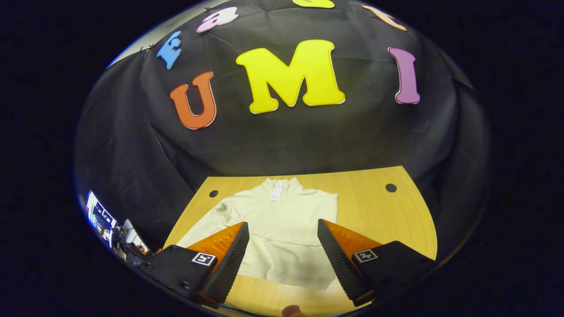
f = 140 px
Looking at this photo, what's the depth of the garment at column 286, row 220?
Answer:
It's about 47.8 centimeters away.
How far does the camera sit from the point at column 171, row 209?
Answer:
Depth: 73.9 centimeters.
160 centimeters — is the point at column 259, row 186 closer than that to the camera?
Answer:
yes
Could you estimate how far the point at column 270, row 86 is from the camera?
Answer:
Roughly 46.7 centimeters from the viewpoint.
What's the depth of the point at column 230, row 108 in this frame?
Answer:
That's 54.6 centimeters.
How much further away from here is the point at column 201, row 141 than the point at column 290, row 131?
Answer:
Around 10.2 centimeters deeper.
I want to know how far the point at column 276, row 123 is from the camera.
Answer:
About 56.5 centimeters.
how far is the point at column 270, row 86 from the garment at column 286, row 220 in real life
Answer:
roughly 57.2 centimeters
